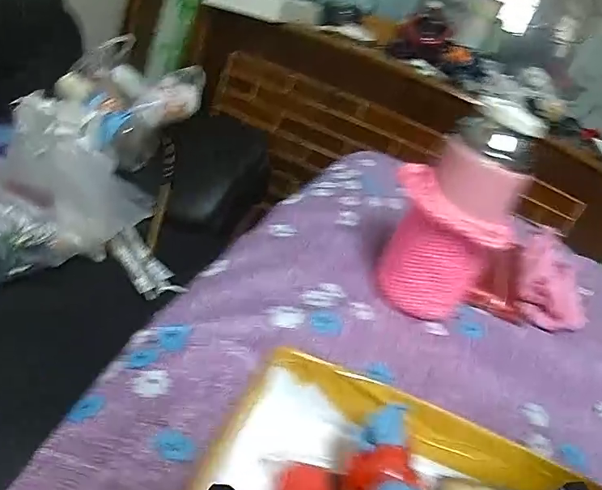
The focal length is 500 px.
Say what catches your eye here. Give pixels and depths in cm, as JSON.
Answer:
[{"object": "box", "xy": [471, 441], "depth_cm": 25.3}]

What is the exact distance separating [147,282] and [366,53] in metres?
0.691

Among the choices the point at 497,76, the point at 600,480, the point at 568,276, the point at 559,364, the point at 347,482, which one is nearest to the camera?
the point at 347,482

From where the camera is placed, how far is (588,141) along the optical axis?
3.523 feet

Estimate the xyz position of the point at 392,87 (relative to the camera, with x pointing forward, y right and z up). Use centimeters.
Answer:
(110.5, 19.2, 36.5)

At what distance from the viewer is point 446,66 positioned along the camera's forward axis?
110.5 cm

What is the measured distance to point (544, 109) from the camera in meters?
1.062

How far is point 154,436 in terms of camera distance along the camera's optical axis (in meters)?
0.234

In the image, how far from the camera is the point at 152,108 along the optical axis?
3.189 ft

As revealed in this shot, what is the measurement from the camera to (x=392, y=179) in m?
0.625

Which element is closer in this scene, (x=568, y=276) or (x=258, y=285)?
(x=258, y=285)

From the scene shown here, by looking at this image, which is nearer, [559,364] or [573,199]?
[559,364]

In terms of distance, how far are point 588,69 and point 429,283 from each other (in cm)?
106.0

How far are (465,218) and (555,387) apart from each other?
0.169 metres

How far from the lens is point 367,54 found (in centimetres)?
110.0

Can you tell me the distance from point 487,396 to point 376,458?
0.489 ft

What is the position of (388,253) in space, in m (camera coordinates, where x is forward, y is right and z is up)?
(0.402, 0.070, -0.007)

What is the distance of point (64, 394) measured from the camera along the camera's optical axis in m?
0.614
